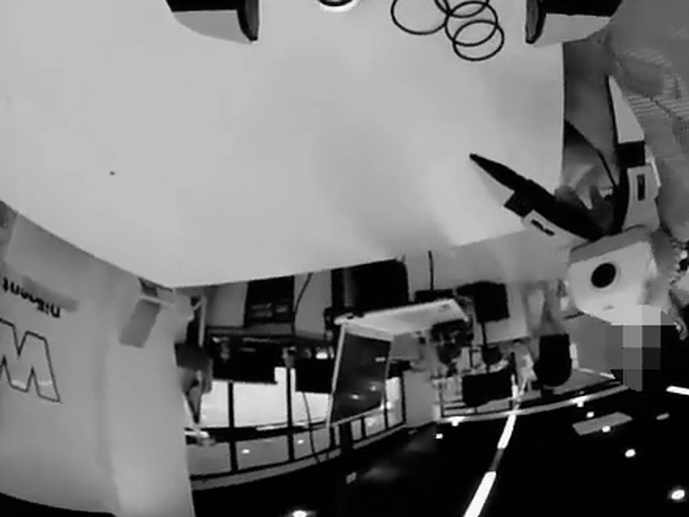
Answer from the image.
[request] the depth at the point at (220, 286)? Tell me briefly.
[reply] Maybe 2.44 meters.
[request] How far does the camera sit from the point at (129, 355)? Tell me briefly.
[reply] Somewhere near 1.81 meters.
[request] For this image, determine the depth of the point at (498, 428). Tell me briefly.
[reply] Somewhere near 4.36 meters.
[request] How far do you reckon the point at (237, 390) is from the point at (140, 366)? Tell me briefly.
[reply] About 1.58 meters.
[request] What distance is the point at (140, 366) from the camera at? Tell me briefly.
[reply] About 1.88 meters from the camera.
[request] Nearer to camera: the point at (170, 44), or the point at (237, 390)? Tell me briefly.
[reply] the point at (170, 44)
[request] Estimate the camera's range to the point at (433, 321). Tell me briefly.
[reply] Looks like 0.85 meters.
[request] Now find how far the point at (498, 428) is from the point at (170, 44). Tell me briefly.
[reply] That's roughly 5.64 meters.
